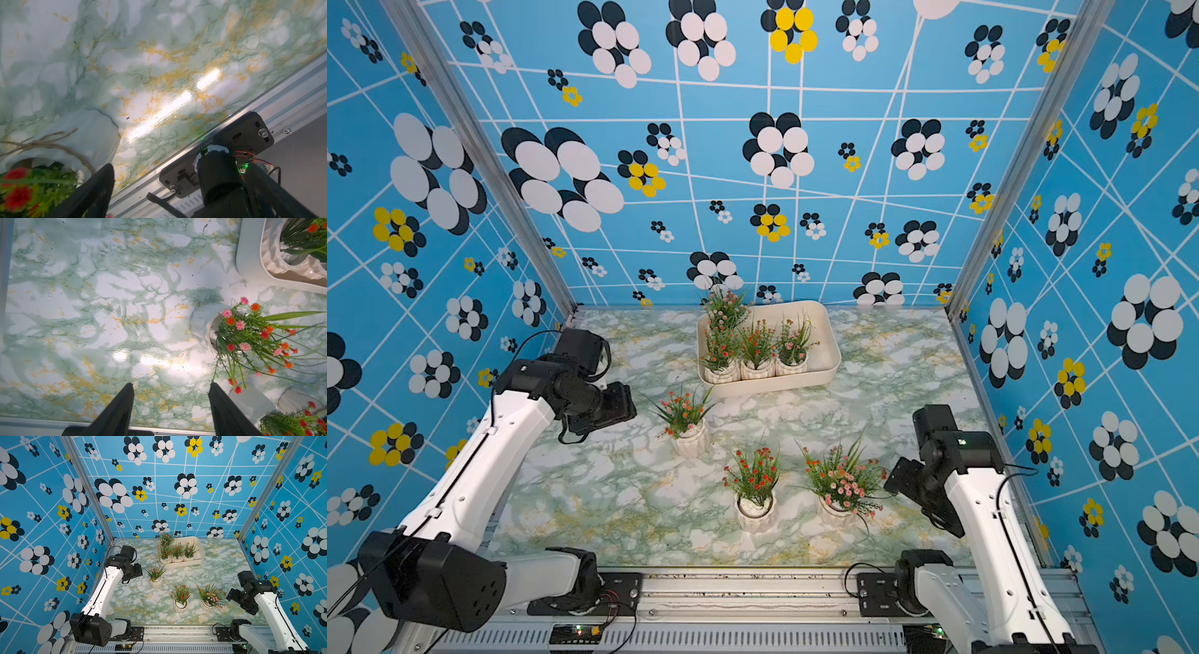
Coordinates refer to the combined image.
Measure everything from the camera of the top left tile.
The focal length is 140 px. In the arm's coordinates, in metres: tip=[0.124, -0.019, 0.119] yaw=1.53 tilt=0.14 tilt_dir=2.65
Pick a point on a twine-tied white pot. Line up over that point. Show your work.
Twine-tied white pot: at (74, 139)
Where the gripper would land: (172, 102)
Offset right in the picture ≈ -0.109 m
Offset up in the picture ≈ -0.014 m
Picture right, in the arm's axes = (cos(yaw), sin(yaw)) = (cos(1.53), sin(1.53)) = (0.041, 0.999)
Picture up, in the arm's axes = (-sin(yaw), cos(yaw)) = (-0.999, 0.041)
Move = offset right × picture right + offset up × picture up = -0.109 × (0.041, 0.999) + (-0.014) × (-0.999, 0.041) = (0.010, -0.109) m
New position = tip + move = (0.124, -0.019) + (0.010, -0.109) = (0.134, -0.128) m
Distance to move = √(0.010² + (-0.109)²) = 0.109 m
Lined up before the move (within 0.02 m)? 0.109 ≥ 0.02, so no
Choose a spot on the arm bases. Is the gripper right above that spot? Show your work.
Arm bases: at (216, 176)
Where the gripper would land: (172, 102)
Offset right in the picture ≈ 0.059 m
Offset up in the picture ≈ -0.084 m
Picture right, in the arm's axes = (cos(yaw), sin(yaw)) = (cos(1.53), sin(1.53)) = (0.041, 0.999)
Picture up, in the arm's axes = (-sin(yaw), cos(yaw)) = (-0.999, 0.041)
Move = offset right × picture right + offset up × picture up = 0.059 × (0.041, 0.999) + (-0.084) × (-0.999, 0.041) = (0.086, 0.055) m
New position = tip + move = (0.124, -0.019) + (0.086, 0.055) = (0.210, 0.036) m
Distance to move = √(0.086² + 0.055²) = 0.102 m
Lined up (within 0.02 m)? 0.102 ≥ 0.02, so no
